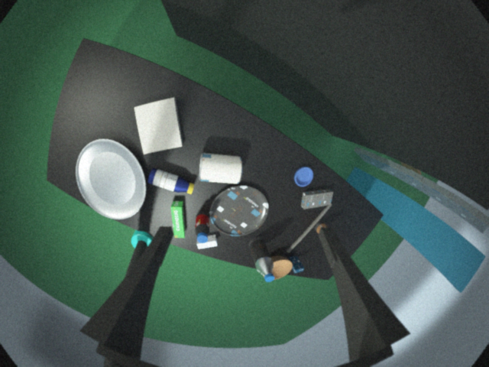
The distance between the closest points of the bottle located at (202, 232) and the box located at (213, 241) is 5.9 cm.
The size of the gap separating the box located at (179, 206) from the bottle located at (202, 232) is 4.0 cm.
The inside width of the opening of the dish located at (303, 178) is 6.1 cm.
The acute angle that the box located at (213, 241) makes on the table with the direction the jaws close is 6°.
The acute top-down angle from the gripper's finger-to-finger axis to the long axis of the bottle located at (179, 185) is 24°.
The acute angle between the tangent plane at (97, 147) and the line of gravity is 69°.
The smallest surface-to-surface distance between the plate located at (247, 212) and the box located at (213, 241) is 2.9 cm.
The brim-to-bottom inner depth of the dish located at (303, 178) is 1.2 cm.
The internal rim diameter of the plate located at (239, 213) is 18.5 cm.
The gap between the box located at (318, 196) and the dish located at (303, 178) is 3.1 cm.
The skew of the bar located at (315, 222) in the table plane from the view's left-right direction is 53°.
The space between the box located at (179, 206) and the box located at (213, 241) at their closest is 4.8 cm.
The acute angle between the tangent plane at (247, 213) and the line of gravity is 90°.
